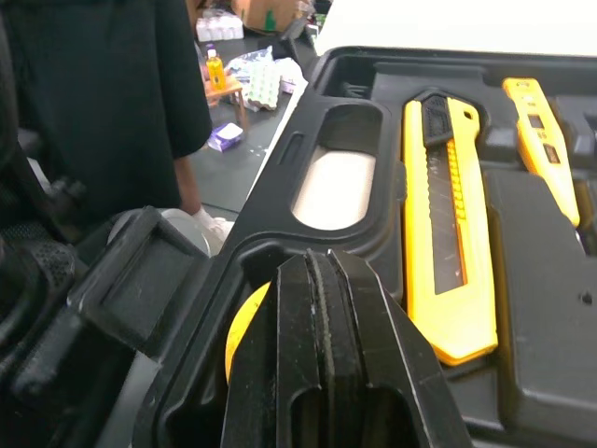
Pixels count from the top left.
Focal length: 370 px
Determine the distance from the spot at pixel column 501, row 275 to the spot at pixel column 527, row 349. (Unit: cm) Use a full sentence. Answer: A string stretched from the spot at pixel column 501, row 275 to the spot at pixel column 527, row 349 would measure 2.4 centimeters.
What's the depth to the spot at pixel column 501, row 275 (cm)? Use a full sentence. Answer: The camera depth at the spot at pixel column 501, row 275 is 10.7 centimeters.
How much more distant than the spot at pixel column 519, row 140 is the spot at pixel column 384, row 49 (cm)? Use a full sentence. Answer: Depth-wise, the spot at pixel column 384, row 49 exceeds the spot at pixel column 519, row 140 by 4.9 centimeters.
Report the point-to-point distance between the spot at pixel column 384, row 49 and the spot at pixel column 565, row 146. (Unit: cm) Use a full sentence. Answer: The real-world distance between the spot at pixel column 384, row 49 and the spot at pixel column 565, row 146 is approximately 10.8 centimeters.
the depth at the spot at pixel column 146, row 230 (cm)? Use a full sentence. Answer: The range from the camera to the spot at pixel column 146, row 230 is 9.1 centimeters.
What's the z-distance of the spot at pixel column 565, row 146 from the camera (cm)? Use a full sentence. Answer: The distance between the camera and the spot at pixel column 565, row 146 comes out to 15.6 centimeters.
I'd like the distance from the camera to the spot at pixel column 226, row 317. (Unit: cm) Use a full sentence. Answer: The distance between the camera and the spot at pixel column 226, row 317 comes out to 9.5 centimeters.
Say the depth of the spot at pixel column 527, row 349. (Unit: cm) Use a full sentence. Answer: The depth of the spot at pixel column 527, row 349 is 8.8 centimeters.
